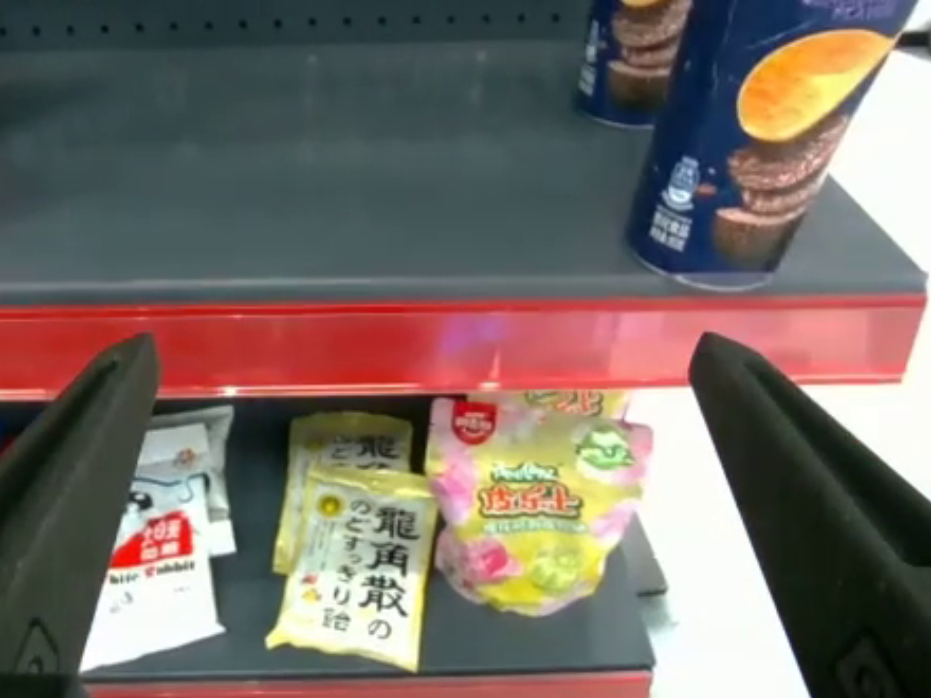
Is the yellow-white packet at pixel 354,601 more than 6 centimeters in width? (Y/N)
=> Y
